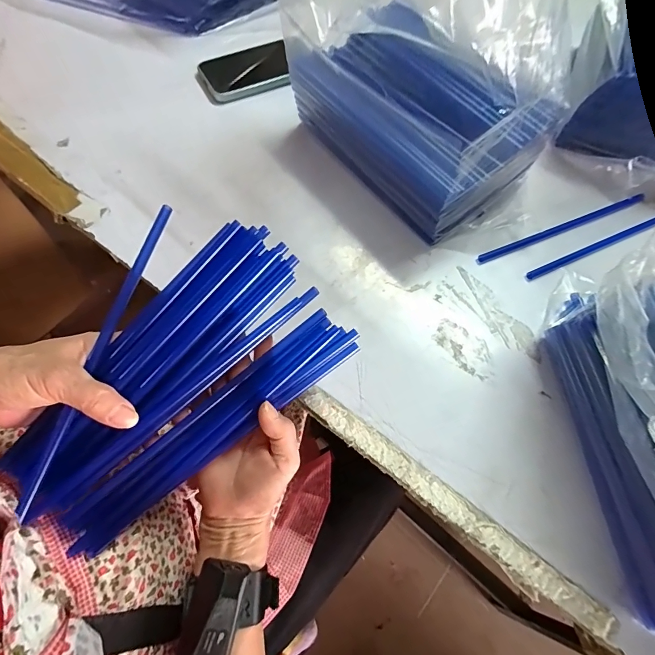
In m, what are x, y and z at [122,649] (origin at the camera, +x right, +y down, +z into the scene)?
(-0.142, 0.223, 0.255)

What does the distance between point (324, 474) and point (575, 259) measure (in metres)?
0.40

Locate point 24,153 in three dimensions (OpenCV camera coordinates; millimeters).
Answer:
(-363, -208, 451)

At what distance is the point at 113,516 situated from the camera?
271mm

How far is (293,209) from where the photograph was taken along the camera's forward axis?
45.1 centimetres

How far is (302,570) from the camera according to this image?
0.40m

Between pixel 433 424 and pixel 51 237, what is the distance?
0.72m

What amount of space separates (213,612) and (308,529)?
213 millimetres

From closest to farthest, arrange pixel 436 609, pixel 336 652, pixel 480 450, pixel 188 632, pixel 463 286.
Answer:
pixel 188 632, pixel 480 450, pixel 463 286, pixel 336 652, pixel 436 609

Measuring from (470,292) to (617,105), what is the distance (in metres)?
0.29

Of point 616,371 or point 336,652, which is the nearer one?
point 616,371

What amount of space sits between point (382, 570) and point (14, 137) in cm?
112.1

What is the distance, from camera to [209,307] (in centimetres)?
28.5

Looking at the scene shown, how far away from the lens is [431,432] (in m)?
0.35

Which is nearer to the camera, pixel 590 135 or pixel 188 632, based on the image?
pixel 188 632

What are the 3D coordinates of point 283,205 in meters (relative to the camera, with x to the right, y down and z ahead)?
(-0.052, -0.144, 0.451)

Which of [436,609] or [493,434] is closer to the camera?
[493,434]

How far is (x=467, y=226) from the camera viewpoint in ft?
1.45

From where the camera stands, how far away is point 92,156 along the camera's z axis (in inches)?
17.89

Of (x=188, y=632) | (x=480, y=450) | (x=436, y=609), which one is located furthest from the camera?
(x=436, y=609)

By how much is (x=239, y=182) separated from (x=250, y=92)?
0.517 ft

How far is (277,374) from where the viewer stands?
0.988ft

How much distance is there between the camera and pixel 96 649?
0.19 metres
